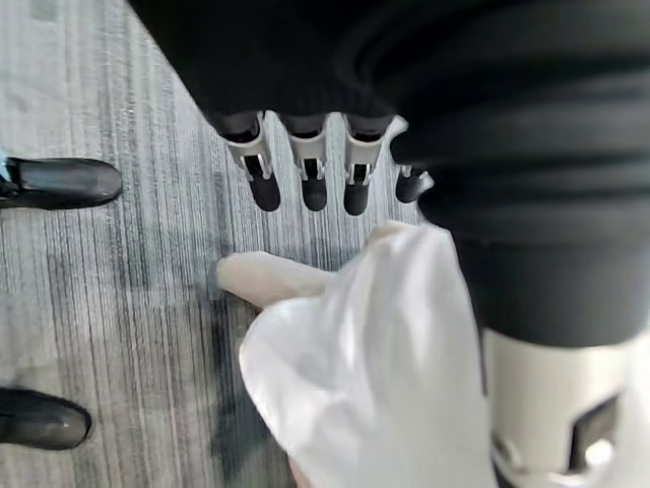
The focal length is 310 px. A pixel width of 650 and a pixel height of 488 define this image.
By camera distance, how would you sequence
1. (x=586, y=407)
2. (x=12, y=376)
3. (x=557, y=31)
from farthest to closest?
1. (x=12, y=376)
2. (x=586, y=407)
3. (x=557, y=31)

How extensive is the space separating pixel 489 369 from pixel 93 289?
1.796 ft

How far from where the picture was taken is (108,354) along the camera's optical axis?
18.19 inches

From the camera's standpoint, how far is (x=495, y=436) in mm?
73

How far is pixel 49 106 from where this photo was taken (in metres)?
0.437

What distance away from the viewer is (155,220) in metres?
0.489

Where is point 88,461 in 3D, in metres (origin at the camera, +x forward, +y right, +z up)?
(0.449, -0.359, -0.304)

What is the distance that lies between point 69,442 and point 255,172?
533 mm

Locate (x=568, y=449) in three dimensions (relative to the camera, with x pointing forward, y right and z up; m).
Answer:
(0.064, 0.049, -0.041)

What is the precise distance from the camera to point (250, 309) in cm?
55.0

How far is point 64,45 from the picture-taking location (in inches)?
17.45

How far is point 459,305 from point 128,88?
574 millimetres

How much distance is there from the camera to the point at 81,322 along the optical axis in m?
0.449

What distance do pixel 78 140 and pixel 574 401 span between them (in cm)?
60.7

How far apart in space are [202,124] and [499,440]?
576 millimetres

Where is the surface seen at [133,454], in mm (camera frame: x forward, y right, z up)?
(474, -308, -310)

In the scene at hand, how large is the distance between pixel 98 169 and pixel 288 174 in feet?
0.951

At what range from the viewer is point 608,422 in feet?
0.204

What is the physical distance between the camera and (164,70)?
0.495 metres

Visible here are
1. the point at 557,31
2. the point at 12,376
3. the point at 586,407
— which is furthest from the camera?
the point at 12,376

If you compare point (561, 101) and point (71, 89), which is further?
point (71, 89)

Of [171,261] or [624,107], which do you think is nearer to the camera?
[624,107]

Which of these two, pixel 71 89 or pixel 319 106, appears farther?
pixel 71 89
